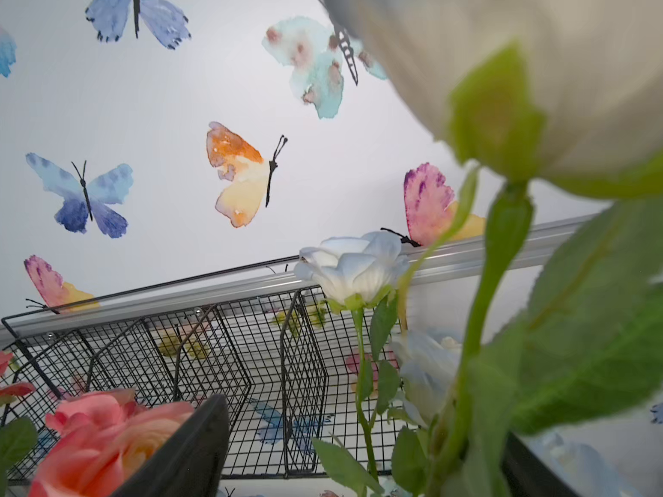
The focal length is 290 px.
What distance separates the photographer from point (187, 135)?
328mm

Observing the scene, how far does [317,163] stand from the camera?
32.1cm

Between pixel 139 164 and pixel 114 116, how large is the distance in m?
0.052

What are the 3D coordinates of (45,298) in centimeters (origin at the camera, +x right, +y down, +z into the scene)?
(-43.6, 7.1, 44.0)

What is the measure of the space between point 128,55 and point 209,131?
0.106m

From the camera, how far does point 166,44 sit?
296 millimetres

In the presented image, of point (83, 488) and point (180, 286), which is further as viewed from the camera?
point (180, 286)

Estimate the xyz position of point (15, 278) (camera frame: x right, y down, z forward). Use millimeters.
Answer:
(-474, 43, 433)

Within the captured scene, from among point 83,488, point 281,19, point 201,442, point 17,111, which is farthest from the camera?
point 17,111

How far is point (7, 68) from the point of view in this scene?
32.4 cm

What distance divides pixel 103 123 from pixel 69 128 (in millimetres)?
47

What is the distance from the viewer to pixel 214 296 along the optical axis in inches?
14.22

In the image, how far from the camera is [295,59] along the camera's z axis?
0.287 meters

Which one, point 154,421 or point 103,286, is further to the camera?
point 103,286

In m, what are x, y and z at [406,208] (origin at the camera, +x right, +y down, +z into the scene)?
(0.086, -0.043, 0.329)

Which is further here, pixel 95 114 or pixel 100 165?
pixel 100 165

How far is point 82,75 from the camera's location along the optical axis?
12.49 inches

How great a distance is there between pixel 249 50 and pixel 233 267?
0.767 feet

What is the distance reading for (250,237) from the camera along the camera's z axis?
1.198 feet

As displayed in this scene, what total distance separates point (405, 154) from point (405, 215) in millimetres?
63

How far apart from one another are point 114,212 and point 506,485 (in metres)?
0.458

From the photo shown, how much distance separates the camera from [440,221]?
1.081 ft

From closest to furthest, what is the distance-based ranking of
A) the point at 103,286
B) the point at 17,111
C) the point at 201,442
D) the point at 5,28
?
the point at 201,442 < the point at 5,28 < the point at 17,111 < the point at 103,286
